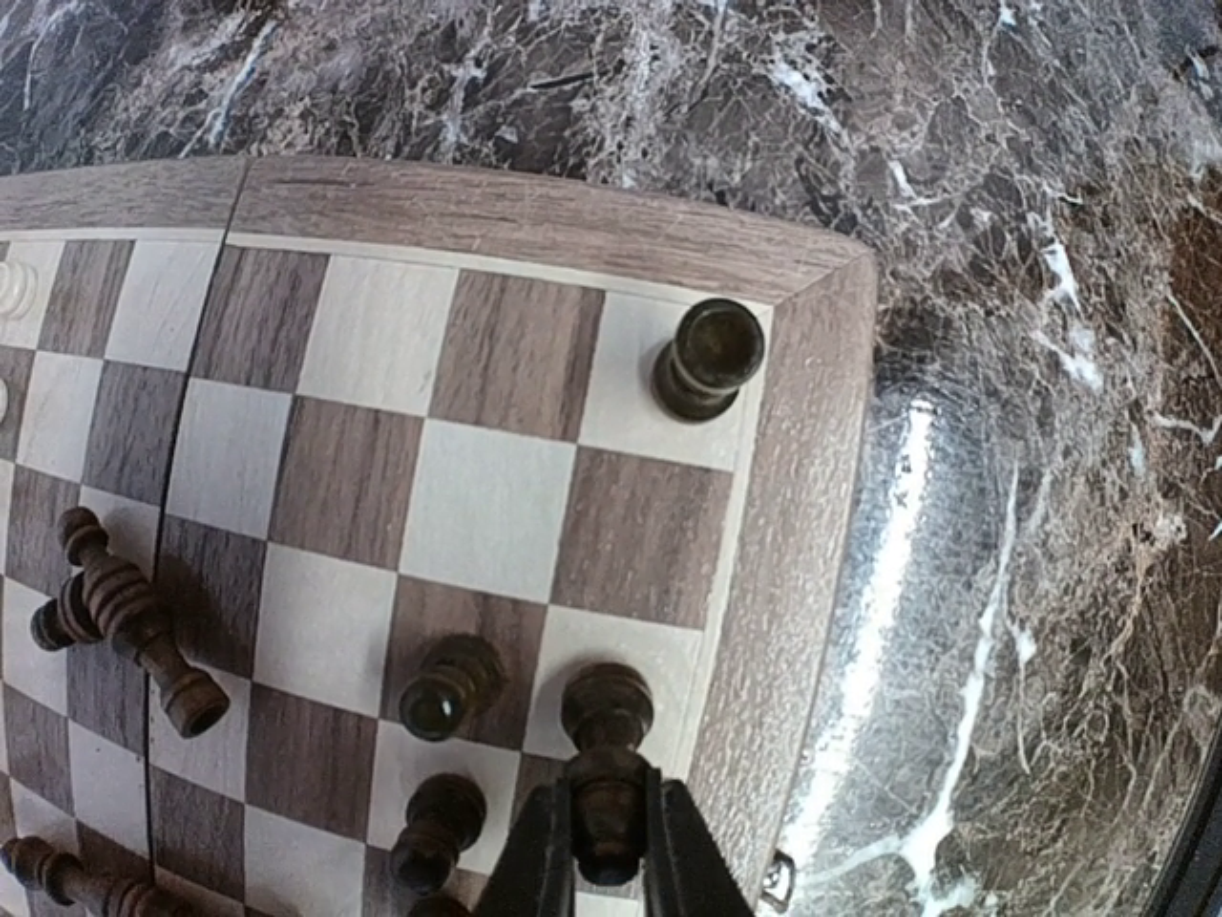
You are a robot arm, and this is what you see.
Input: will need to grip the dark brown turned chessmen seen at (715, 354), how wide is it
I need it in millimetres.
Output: 12 millimetres
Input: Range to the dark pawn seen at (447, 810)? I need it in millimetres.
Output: 109 millimetres
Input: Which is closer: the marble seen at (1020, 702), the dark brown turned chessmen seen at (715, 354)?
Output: the dark brown turned chessmen
